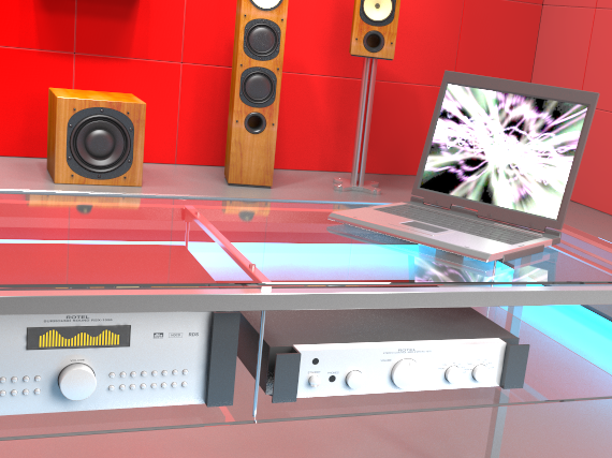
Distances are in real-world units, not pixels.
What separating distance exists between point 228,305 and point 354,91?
3.87m

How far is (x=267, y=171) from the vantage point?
4.44 meters

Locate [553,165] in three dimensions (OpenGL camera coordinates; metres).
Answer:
(0.46, 0.12, -1.76)

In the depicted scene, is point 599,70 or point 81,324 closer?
point 81,324

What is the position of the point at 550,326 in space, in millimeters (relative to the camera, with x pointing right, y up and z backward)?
(939, -375, -3592)

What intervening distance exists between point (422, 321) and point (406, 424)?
1046mm

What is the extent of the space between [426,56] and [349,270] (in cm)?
390

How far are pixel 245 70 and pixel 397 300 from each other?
10.0ft

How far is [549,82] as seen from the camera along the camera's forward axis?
17.2 ft

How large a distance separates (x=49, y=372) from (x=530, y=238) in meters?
0.86

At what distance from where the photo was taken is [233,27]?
4781mm

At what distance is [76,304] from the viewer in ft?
4.06

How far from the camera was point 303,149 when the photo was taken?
199 inches

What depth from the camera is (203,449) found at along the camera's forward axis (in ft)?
7.64

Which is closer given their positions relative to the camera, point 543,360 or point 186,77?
point 543,360

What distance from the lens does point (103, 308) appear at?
125 centimetres

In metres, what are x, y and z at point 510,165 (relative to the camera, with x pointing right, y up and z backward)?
(0.39, 0.12, -1.81)

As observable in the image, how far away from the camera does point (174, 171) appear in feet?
15.3

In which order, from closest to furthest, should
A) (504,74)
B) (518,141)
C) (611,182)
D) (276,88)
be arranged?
(518,141)
(276,88)
(611,182)
(504,74)

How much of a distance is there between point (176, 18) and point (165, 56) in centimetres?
19

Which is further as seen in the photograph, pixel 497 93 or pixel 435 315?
pixel 497 93

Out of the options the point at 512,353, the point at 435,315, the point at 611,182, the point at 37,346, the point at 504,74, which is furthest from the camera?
the point at 504,74

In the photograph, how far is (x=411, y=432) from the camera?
253 cm
